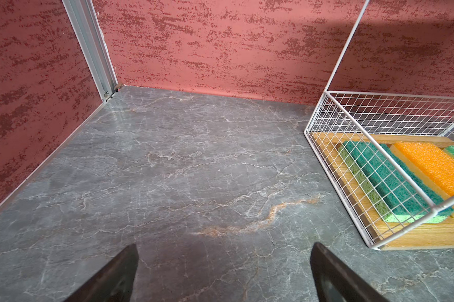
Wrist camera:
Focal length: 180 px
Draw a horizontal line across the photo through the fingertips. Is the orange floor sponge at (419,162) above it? Yes.
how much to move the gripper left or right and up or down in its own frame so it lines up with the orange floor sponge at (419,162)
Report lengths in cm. Shift 29.2 centimetres to the right and 3.8 centimetres down.
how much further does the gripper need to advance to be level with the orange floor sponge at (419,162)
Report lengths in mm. 160 millimetres in the pointing direction.
